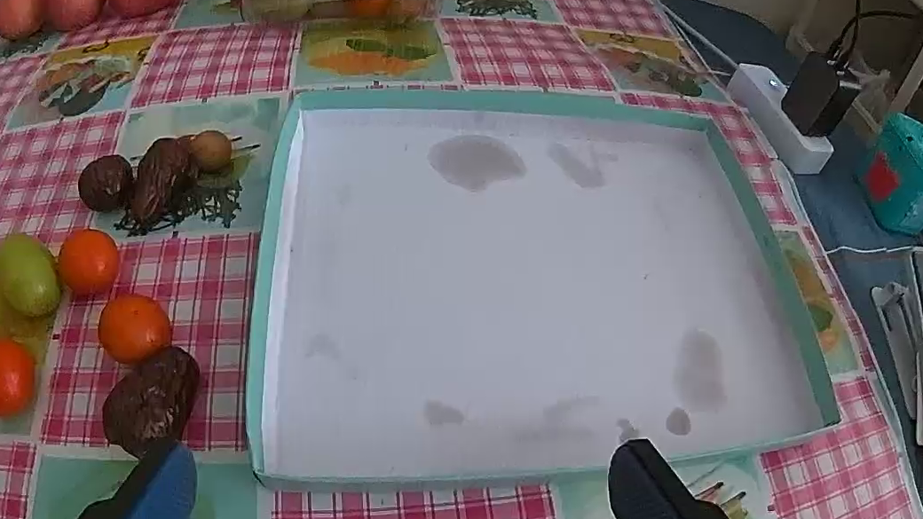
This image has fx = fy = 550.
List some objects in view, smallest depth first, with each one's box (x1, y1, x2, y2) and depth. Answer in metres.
1. dark brown wrinkled fruit: [103, 346, 201, 458]; 0.215 m
2. white rectangular tray: [246, 90, 839, 487]; 0.281 m
3. dark brown wrinkled fruit: [78, 154, 135, 212]; 0.287 m
4. dark brown wrinkled fruit: [130, 138, 198, 231]; 0.294 m
5. small brown nut: [189, 130, 233, 173]; 0.314 m
6. white power strip: [728, 63, 832, 174]; 0.388 m

